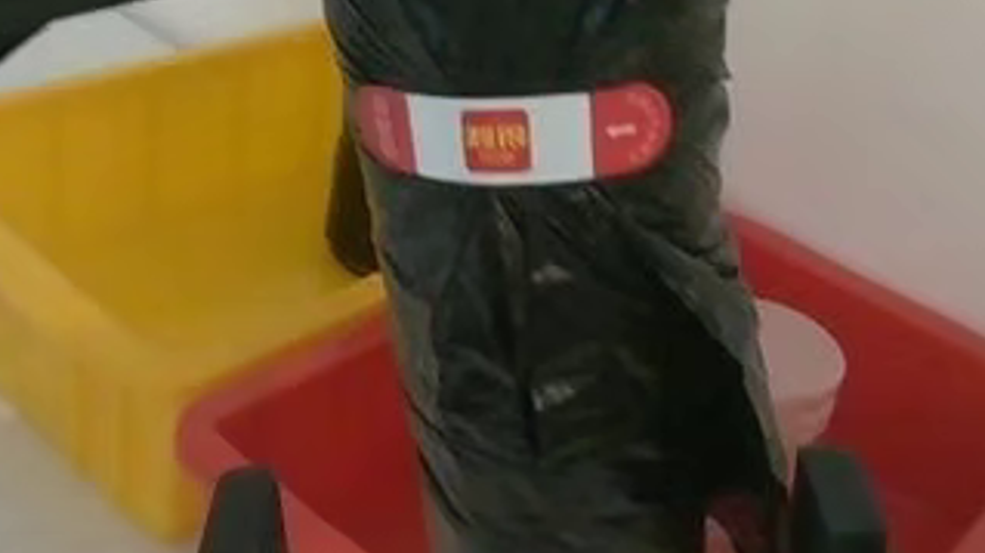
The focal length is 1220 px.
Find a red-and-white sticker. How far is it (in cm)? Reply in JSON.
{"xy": [609, 134], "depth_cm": 13.1}
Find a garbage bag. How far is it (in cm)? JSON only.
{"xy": [575, 325], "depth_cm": 14.3}
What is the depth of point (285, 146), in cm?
54.6
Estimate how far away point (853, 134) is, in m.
0.438
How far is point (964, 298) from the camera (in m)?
0.428
